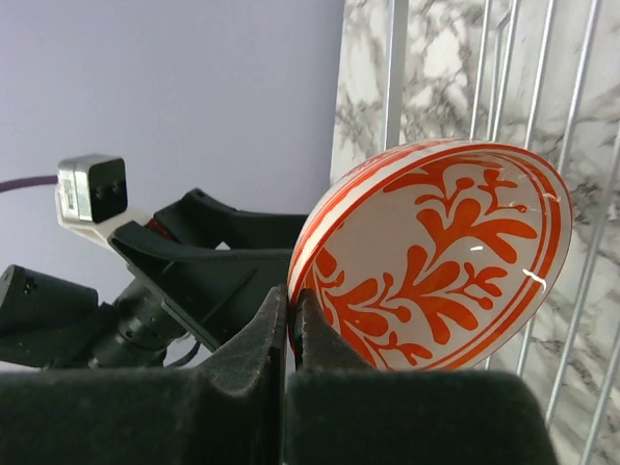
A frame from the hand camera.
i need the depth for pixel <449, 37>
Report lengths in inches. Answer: approximately 13.3 inches
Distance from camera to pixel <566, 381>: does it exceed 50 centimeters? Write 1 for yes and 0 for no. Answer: 0
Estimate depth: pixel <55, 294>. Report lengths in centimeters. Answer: approximately 28.9 centimeters
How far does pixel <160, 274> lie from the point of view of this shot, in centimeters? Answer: approximately 25.4 centimeters
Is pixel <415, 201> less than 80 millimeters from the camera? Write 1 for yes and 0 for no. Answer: 0
